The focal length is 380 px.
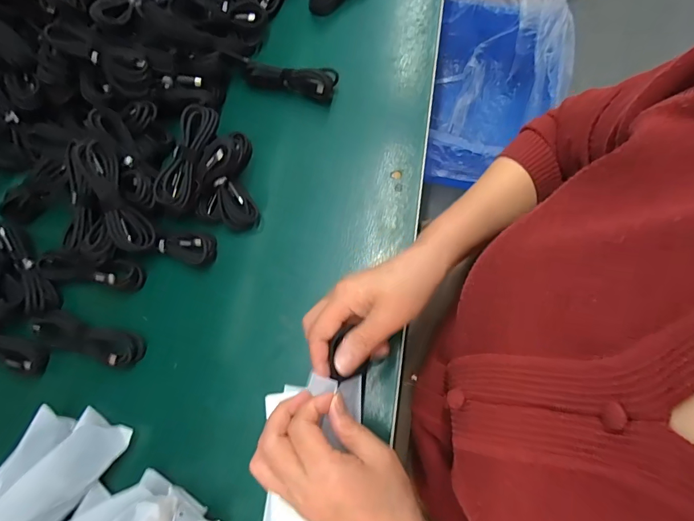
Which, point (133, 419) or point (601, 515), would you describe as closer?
point (601, 515)

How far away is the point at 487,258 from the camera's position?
0.860ft

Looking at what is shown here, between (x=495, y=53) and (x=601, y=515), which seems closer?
(x=601, y=515)

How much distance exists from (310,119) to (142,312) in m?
0.29

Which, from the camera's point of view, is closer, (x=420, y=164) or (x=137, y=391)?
(x=137, y=391)

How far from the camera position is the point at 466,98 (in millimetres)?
1302

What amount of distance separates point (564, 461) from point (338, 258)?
0.27 meters

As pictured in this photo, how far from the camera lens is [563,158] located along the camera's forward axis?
0.34 m

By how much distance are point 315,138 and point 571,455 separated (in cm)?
39.5

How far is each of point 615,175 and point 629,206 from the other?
0.076 feet

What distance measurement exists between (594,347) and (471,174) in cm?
97.3

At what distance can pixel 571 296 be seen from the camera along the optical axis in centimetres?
20.3

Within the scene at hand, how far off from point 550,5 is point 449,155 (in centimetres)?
60.0

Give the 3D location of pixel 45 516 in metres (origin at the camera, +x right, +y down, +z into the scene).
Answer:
(-0.241, 0.205, 0.308)

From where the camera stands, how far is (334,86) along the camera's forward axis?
472 millimetres

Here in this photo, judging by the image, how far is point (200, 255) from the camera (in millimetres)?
396

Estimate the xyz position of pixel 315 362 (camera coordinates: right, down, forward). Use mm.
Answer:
(-25, 83, 310)

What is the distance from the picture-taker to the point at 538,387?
206mm

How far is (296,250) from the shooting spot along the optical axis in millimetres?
421

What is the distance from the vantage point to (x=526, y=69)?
129.0cm

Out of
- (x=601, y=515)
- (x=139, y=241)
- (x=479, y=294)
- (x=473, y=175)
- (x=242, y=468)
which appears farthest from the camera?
(x=473, y=175)

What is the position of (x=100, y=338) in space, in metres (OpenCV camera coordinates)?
(-0.243, 0.077, 0.379)

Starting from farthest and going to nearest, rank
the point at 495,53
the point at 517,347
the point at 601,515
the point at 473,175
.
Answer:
the point at 495,53 → the point at 473,175 → the point at 517,347 → the point at 601,515
